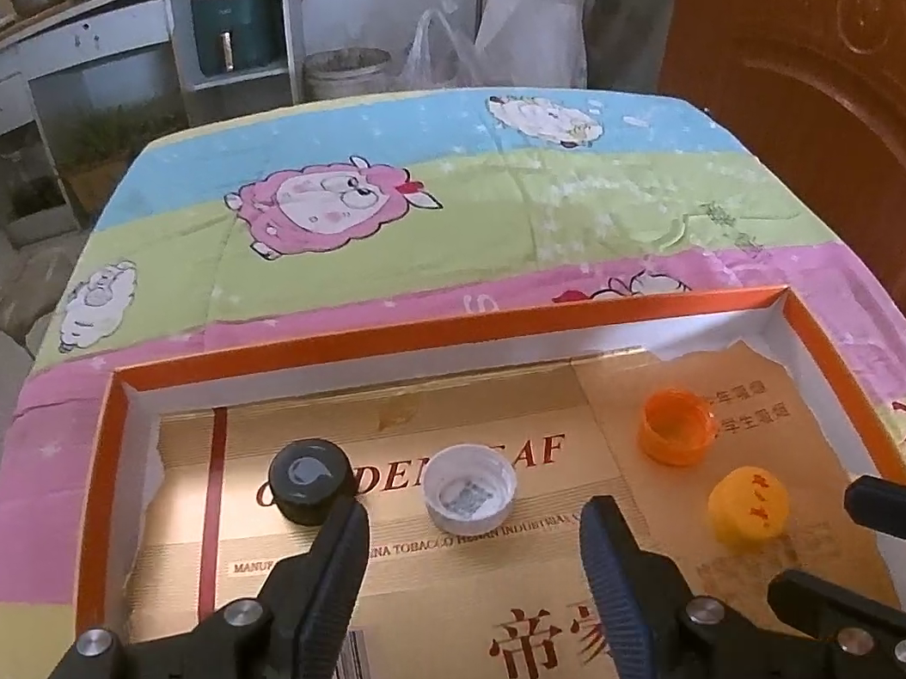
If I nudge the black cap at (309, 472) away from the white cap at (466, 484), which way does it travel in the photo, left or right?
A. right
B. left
B

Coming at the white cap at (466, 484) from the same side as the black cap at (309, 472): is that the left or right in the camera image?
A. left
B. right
A

